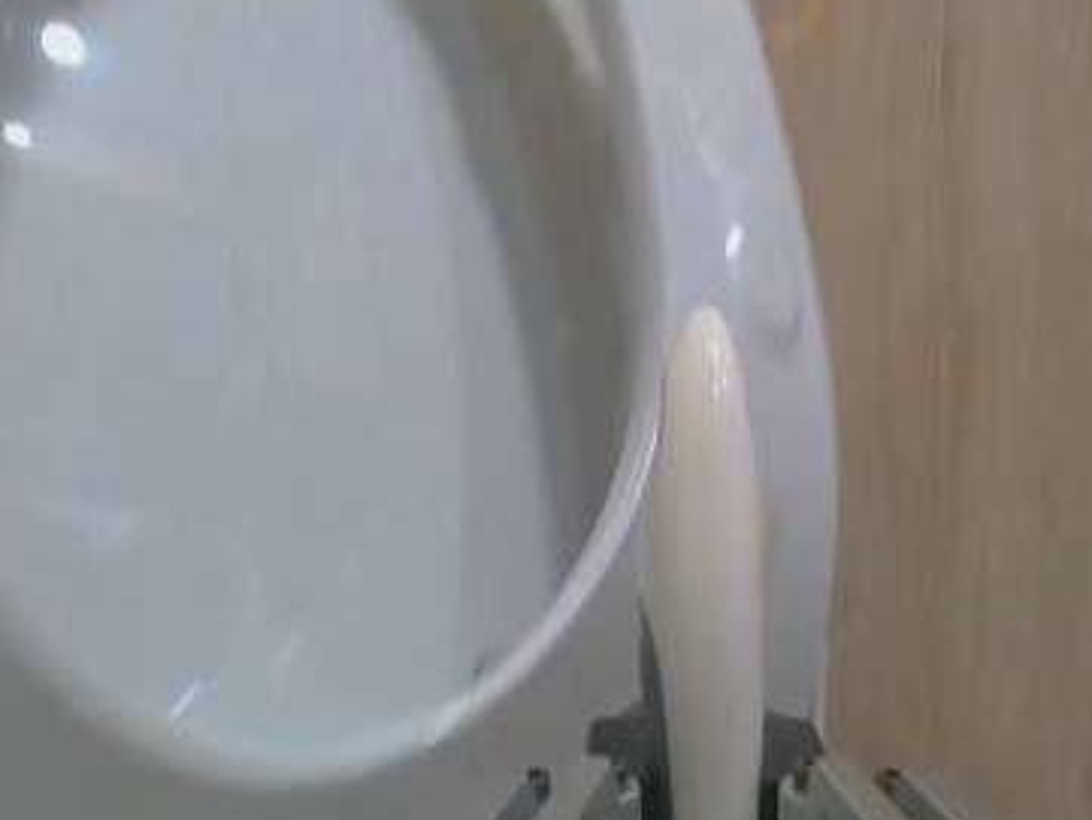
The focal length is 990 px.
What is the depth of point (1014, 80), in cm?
67.3
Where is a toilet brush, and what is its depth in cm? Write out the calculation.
Pixel: (706, 549)
Opposite edges: (645, 583), (763, 583)
Apparent size = 763 - 645 = 118 px
Real size: about 2.1 cm
Depth = focal length * real size / apparent size = 990 * 2.1 / 118 = 17.6 cm
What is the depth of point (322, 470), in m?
0.328
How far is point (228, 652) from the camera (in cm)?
29.8
